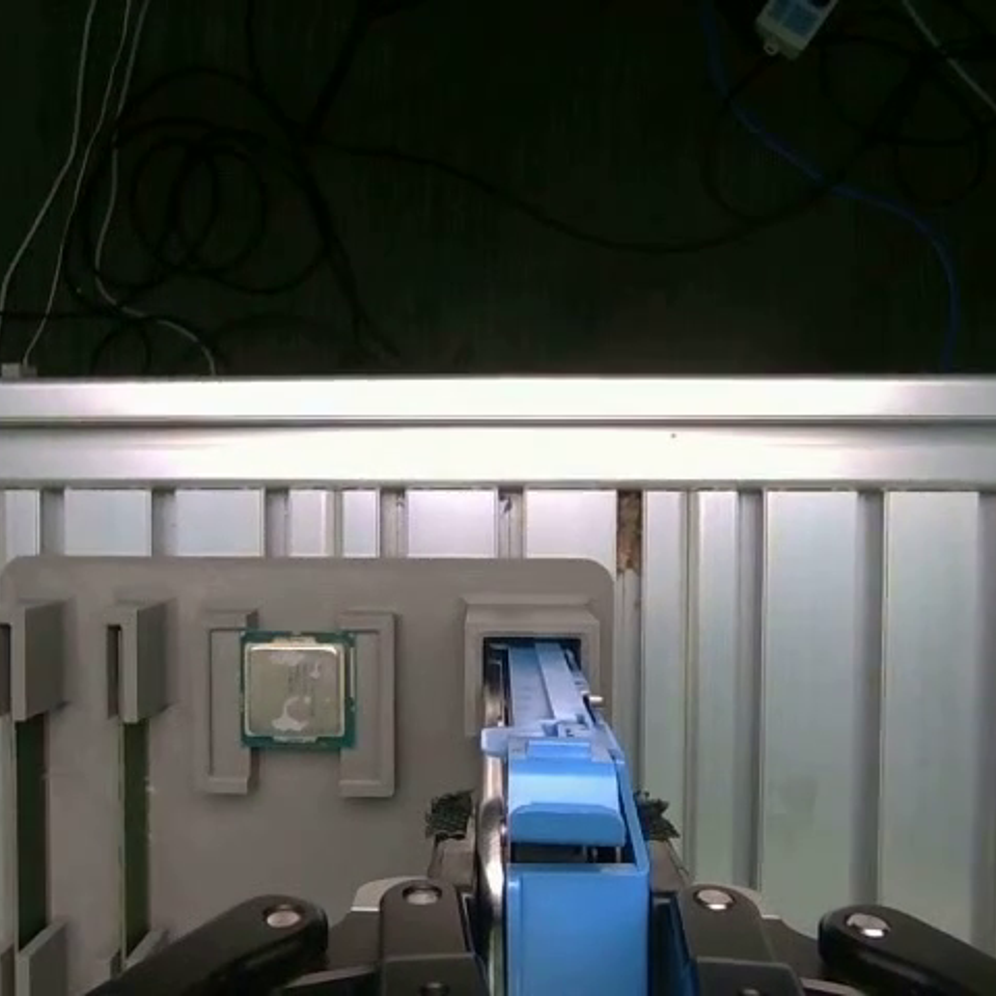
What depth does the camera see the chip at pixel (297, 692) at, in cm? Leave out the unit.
26.0
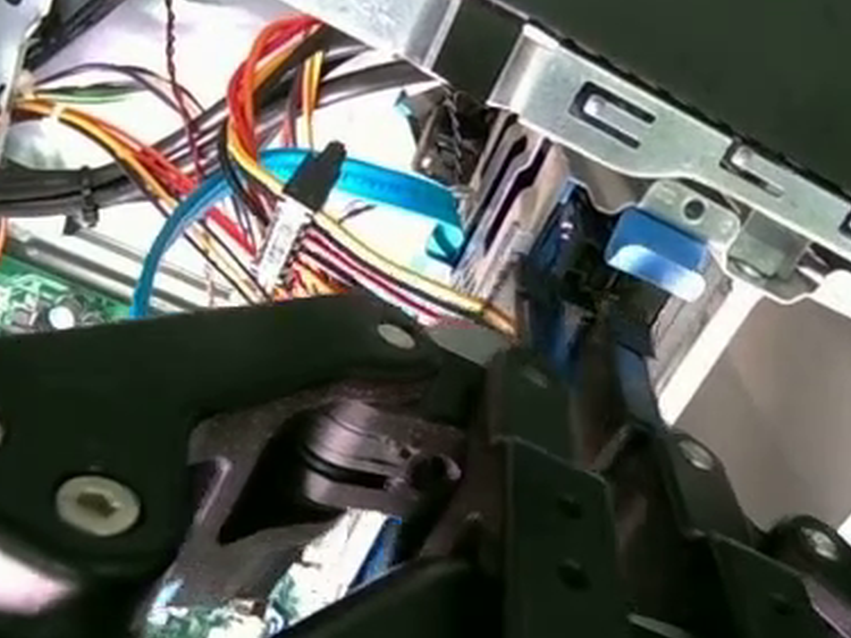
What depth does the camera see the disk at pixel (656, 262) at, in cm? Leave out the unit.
14.6
